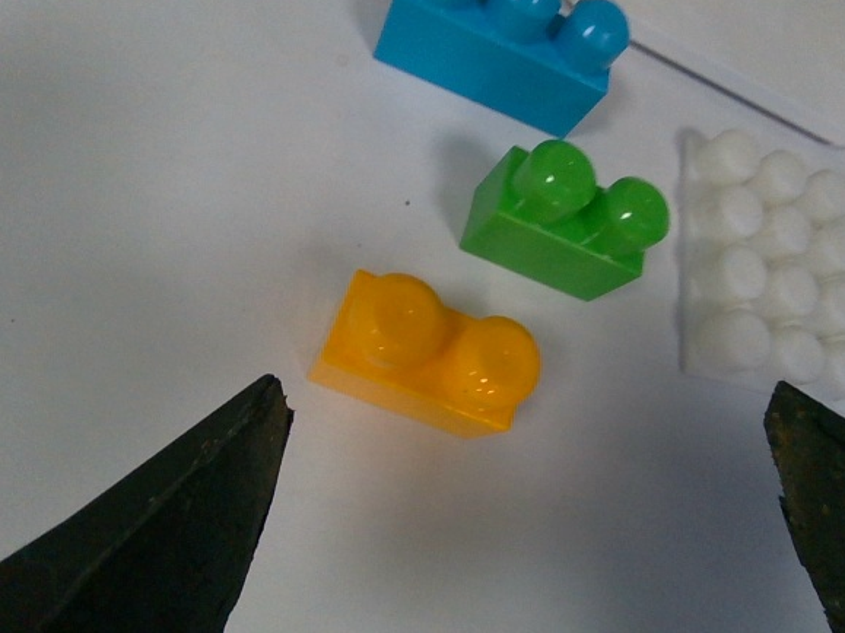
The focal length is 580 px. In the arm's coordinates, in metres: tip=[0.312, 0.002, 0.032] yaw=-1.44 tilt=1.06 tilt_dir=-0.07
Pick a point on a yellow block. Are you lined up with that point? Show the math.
Yellow block: at (432, 355)
Going straight down, the gripper lands at: (371, 498)
Gap right in the image ≈ 0.002 m
Gap up in the image ≈ 0.033 m
Image right, in the arm's axes = (cos(yaw), sin(yaw)) = (cos(-1.44), sin(-1.44)) = (0.130, -0.991)
Image up, in the arm's axes = (-sin(yaw), cos(yaw)) = (0.991, 0.130)
Move = gap right × image right + gap up × image up = 0.002 × (0.130, -0.991) + 0.033 × (0.991, 0.130) = (0.033, 0.002) m
New position = tip + move = (0.312, 0.002) + (0.033, 0.002) = (0.345, 0.004) m
Distance to move = √(0.033² + 0.002²) = 0.033 m
Lined up (within 0.02 m)? 0.033 ≥ 0.02, so no
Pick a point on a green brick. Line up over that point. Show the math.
Green brick: at (564, 223)
Going straight down, the gripper lands at: (371, 498)
Gap right in the image ≈ 0.050 m
Gap up in the image ≈ 0.092 m
Image right, in the arm's axes = (cos(yaw), sin(yaw)) = (cos(-1.44), sin(-1.44)) = (0.130, -0.991)
Image up, in the arm's axes = (-sin(yaw), cos(yaw)) = (0.991, 0.130)
Move = gap right × image right + gap up × image up = 0.050 × (0.130, -0.991) + 0.092 × (0.991, 0.130) = (0.098, -0.038) m
New position = tip + move = (0.312, 0.002) + (0.098, -0.038) = (0.410, -0.036) m
Distance to move = √(0.098² + (-0.038)²) = 0.105 m
Lined up already (within 0.02 m)? 0.105 ≥ 0.02, so no
